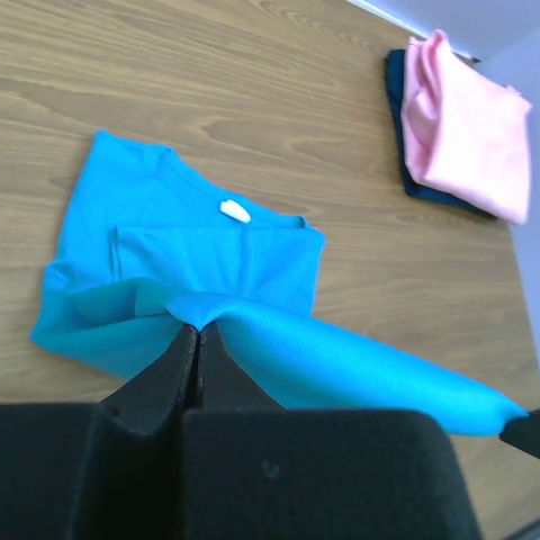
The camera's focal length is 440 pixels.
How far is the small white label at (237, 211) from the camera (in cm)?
41.4
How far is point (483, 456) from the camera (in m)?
0.542
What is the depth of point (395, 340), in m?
0.499
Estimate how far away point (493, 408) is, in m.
0.243
